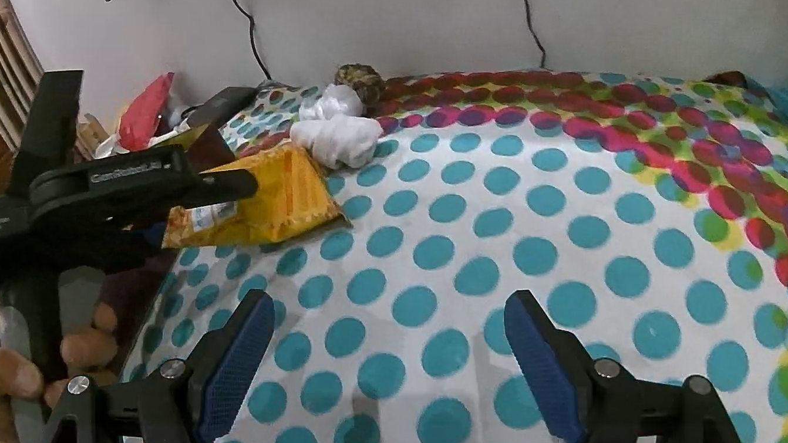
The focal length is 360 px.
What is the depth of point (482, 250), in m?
0.19
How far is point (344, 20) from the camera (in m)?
0.39
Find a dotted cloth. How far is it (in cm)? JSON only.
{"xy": [655, 212], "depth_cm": 16.2}
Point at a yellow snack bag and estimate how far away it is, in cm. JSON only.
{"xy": [290, 204], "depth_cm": 24.1}
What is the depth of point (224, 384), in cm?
7.3
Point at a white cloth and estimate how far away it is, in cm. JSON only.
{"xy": [339, 141], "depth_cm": 27.4}
